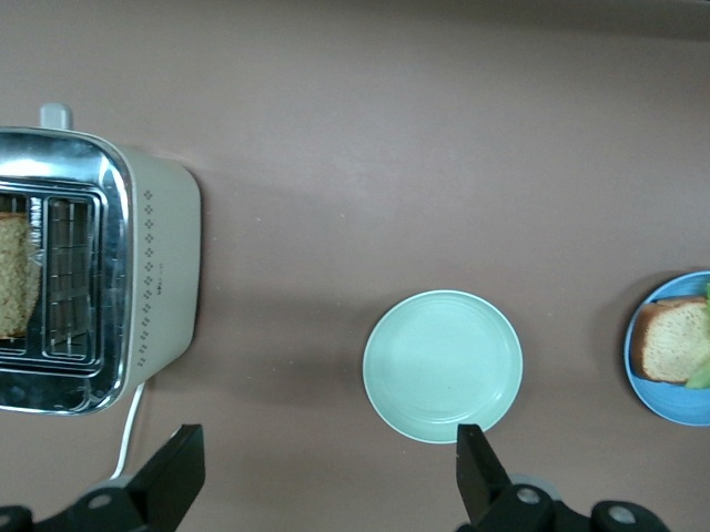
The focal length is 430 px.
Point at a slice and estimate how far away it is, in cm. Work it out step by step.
Position in the image: (671, 331)
Edges: (670, 298), (670, 382)
Span in pixels = 382 - 298 = 84 px
Actual span ~ 10.7 cm
Distance from the camera = focal length * actual span / span in pixels = 430 * 10.7 / 84 = 54.8 cm
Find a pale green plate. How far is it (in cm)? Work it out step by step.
Position in the image: (442, 365)
Edges: (363, 366), (521, 366)
Span in pixels = 521 - 363 = 158 px
Actual span ~ 20.0 cm
Distance from the camera = focal length * actual span / span in pixels = 430 * 20.0 / 158 = 54.4 cm
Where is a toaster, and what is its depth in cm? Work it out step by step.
Position in the image: (100, 215)
Edges: (100, 137), (100, 409)
Span in pixels = 409 - 137 = 272 px
Actual span ~ 23.8 cm
Distance from the camera = focal length * actual span / span in pixels = 430 * 23.8 / 272 = 37.6 cm
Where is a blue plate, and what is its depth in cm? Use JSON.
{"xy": [686, 407], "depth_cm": 55.0}
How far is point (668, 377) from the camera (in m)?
0.529
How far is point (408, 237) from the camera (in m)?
0.544
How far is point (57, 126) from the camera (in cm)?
40.0
